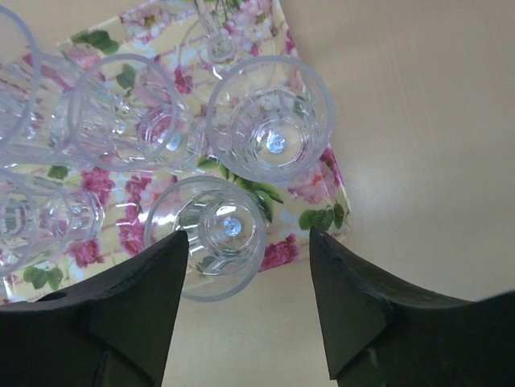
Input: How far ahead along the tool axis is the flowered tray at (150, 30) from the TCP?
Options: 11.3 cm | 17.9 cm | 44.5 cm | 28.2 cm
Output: 17.9 cm
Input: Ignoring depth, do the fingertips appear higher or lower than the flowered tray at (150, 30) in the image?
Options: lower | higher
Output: lower
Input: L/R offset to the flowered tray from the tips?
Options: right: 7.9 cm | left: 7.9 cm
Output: left: 7.9 cm
